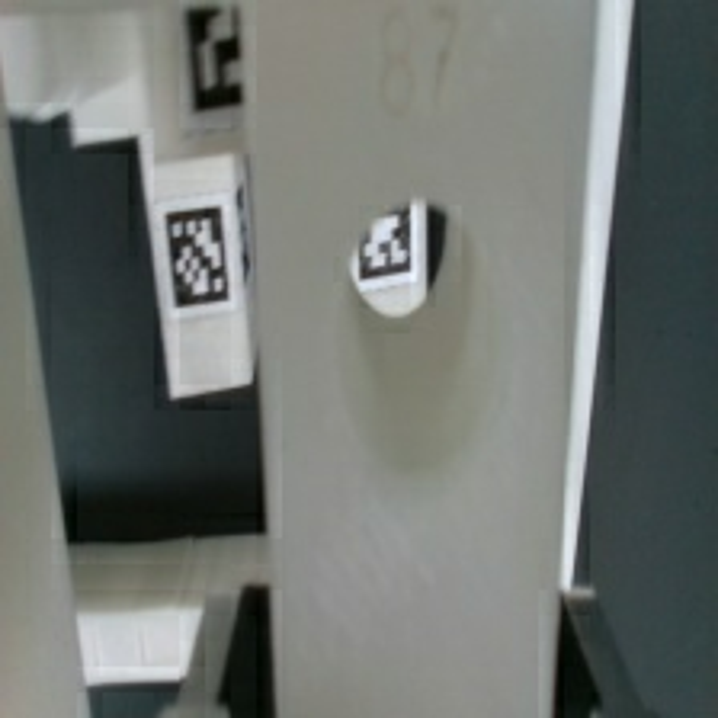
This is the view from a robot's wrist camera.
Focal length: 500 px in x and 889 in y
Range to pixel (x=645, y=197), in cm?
It's roughly 21.9 cm from the lens.
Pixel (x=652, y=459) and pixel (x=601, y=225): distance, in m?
0.093 m
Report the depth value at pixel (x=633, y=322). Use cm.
Pixel (x=633, y=322) sits about 23.1 cm away.
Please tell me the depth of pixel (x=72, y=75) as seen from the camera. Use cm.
It's roughly 11.4 cm from the lens.
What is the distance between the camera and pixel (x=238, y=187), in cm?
That's 18.1 cm.
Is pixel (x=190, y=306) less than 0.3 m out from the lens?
Yep
